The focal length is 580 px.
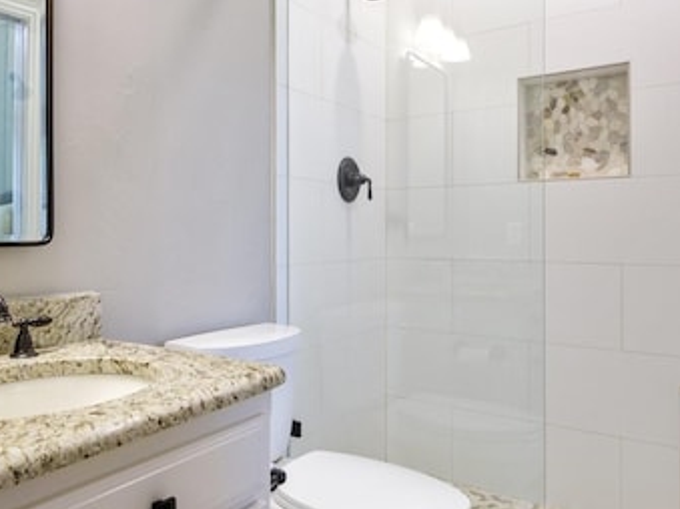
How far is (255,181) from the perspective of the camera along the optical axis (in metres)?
1.84

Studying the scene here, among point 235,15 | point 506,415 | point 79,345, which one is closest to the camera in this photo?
point 79,345

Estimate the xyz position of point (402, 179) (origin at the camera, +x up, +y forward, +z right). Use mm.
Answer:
(308, 2392, 240)

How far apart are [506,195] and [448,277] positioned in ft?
1.18

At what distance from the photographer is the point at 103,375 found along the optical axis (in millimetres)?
1098

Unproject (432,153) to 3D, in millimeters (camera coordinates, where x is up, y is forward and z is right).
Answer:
(402, 2336, 351)

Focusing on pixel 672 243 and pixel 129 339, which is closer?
pixel 129 339

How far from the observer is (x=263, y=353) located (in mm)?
1560

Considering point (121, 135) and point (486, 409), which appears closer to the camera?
point (121, 135)

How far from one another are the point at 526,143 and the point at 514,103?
163 mm

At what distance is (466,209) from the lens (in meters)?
2.17

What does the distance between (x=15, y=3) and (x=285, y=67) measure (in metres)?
0.98

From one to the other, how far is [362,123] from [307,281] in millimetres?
703

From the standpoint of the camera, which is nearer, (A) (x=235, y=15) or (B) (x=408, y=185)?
(A) (x=235, y=15)

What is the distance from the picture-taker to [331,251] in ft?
7.25

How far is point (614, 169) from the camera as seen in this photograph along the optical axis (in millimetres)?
2335

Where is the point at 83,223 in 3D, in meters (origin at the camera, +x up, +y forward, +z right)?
(0.07, 1.27, -0.60)

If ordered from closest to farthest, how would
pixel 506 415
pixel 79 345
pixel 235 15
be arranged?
1. pixel 79 345
2. pixel 235 15
3. pixel 506 415

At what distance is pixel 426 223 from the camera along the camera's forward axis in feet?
7.55

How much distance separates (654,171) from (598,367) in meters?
0.75

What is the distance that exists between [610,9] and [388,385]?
1661 mm

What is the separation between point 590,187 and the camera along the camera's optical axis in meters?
2.31

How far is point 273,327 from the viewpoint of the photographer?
5.81ft
